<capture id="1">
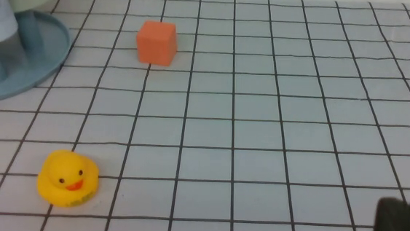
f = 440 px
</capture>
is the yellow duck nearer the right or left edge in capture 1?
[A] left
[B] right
[A] left
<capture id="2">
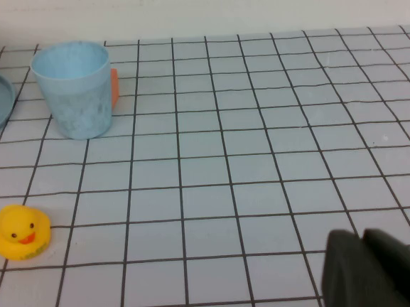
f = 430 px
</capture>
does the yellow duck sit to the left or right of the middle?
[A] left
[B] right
[A] left
